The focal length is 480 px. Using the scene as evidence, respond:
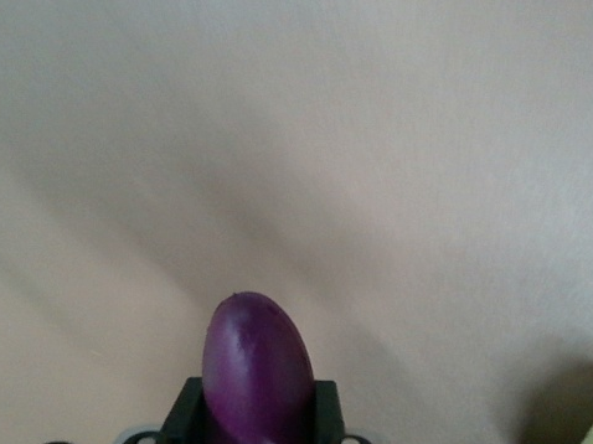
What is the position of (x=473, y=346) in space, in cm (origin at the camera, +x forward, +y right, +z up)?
(19.6, 7.3, -5.1)

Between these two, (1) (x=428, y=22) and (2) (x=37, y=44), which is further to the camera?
(2) (x=37, y=44)

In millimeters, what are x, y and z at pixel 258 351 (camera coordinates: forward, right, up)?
(134, -11, -37)

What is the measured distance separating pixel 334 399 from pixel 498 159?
10.7cm

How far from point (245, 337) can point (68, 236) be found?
5.31 inches

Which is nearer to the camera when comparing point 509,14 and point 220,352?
point 220,352

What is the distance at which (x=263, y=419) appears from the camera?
0.427 ft

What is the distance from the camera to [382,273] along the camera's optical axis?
19.8cm

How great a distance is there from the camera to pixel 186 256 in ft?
0.710

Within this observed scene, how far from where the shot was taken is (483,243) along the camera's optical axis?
0.188 metres

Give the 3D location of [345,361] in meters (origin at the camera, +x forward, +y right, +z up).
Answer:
(0.209, 0.021, -0.061)

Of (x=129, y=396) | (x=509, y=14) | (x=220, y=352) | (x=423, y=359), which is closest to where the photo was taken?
(x=220, y=352)

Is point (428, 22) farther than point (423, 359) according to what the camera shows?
No

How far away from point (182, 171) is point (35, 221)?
83mm

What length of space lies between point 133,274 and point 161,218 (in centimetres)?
3.2

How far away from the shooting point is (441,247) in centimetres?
19.1

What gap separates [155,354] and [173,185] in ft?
0.274

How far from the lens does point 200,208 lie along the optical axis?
0.211 metres

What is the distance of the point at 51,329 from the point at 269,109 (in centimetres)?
15.9

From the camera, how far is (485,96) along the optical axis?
0.178 metres

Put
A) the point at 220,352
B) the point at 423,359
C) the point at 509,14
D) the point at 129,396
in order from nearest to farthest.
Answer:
1. the point at 220,352
2. the point at 509,14
3. the point at 423,359
4. the point at 129,396

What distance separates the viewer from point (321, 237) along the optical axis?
20.1 cm

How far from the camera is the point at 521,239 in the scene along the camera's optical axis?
0.605 ft
